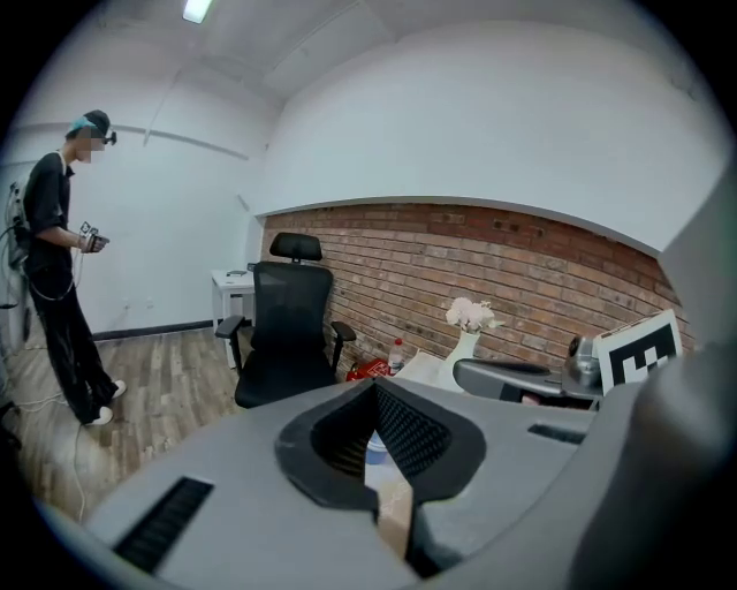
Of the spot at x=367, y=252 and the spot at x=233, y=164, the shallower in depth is the spot at x=367, y=252.
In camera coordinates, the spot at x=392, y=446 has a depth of 0.08 m.
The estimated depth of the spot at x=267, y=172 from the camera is 1.58 m.
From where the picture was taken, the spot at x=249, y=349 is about 1.62 m away.
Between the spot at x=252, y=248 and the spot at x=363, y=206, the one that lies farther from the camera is the spot at x=252, y=248.
